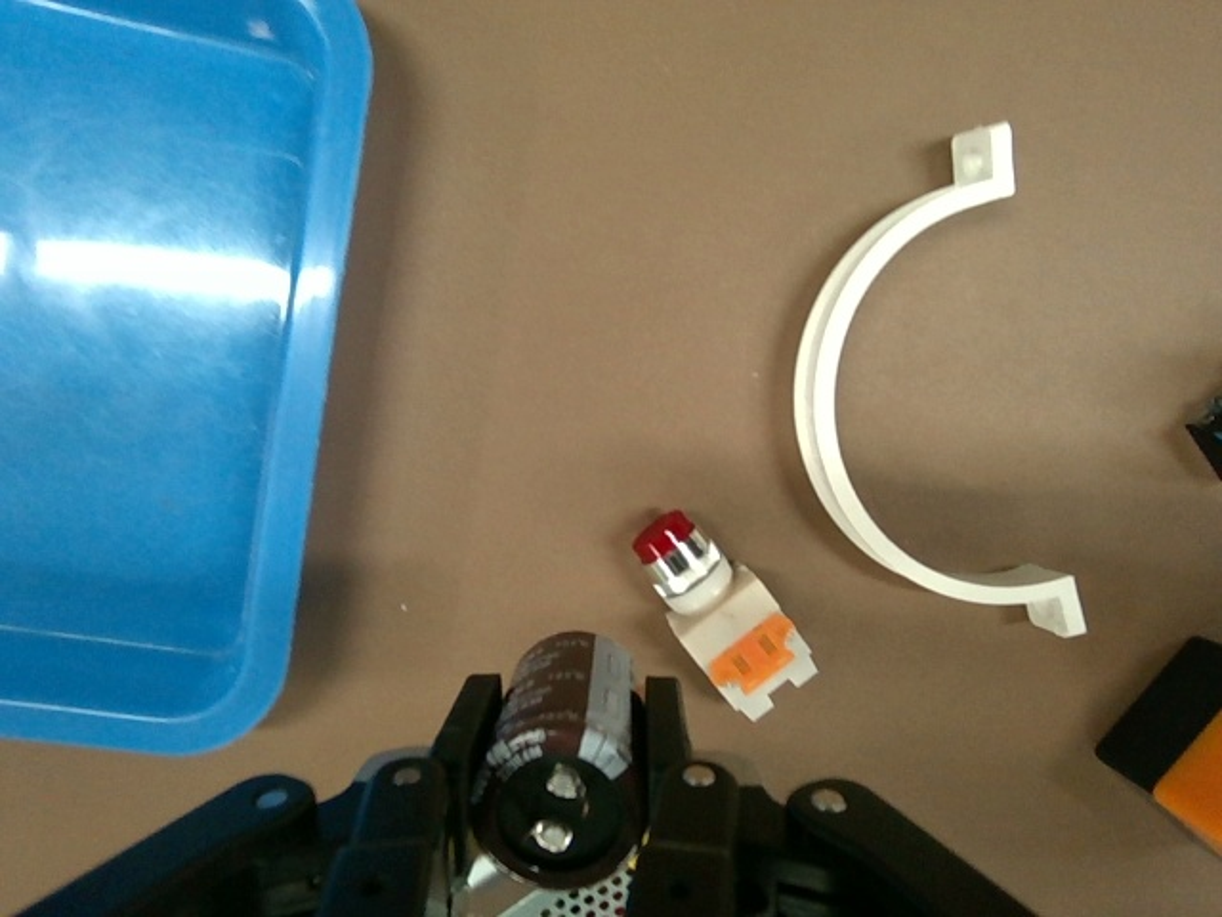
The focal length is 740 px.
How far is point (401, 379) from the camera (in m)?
0.272
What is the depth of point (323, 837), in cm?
10.9
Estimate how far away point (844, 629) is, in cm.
30.3
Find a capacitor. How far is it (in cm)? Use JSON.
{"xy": [558, 788], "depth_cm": 11.9}
